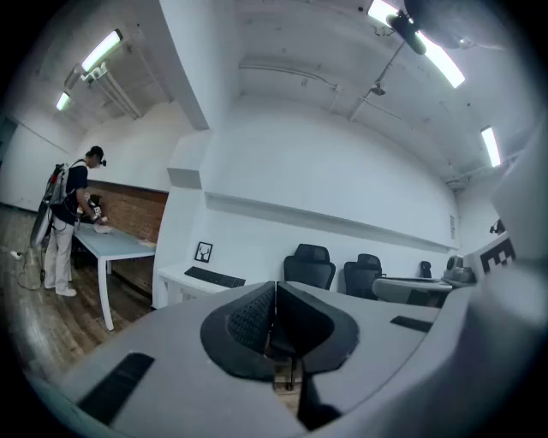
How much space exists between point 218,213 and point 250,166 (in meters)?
0.609

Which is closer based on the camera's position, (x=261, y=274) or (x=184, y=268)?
(x=184, y=268)

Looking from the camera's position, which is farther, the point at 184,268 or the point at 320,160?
the point at 320,160

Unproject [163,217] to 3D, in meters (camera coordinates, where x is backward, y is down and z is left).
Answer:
(-1.095, -0.001, 1.160)

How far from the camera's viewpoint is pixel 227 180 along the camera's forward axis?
4.019 ft

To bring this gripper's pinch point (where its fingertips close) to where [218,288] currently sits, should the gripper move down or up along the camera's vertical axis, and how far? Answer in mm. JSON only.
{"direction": "down", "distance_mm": 376}

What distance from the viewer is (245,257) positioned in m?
1.286

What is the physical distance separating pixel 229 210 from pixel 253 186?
38.8cm

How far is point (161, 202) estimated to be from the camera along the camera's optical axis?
1.314 meters

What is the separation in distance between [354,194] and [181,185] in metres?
1.884

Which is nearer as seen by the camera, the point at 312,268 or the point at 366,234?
the point at 312,268

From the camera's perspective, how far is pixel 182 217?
3.663 feet

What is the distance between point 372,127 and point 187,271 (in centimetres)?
281.6

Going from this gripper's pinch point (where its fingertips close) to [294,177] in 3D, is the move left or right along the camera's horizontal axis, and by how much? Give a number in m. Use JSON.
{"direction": "right", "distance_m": 0.199}

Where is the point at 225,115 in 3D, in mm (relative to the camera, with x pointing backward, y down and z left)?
(-1268, -1254, 599)

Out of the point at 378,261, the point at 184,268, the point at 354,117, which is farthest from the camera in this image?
the point at 354,117

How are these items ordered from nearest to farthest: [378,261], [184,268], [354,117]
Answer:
[184,268] < [378,261] < [354,117]

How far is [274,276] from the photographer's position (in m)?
1.276

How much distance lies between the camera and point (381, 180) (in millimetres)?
1394

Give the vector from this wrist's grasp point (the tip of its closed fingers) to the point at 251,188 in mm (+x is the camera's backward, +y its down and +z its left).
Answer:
(-1124, -340, 239)

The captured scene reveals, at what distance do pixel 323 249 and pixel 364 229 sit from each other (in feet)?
2.344

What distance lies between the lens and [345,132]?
1463mm

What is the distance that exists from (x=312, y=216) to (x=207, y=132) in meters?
1.468

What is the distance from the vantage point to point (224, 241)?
4.259 feet

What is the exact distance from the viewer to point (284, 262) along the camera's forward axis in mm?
1246

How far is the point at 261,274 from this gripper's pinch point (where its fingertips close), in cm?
128.5

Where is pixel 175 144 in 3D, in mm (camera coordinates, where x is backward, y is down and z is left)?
(-1284, -950, 1271)
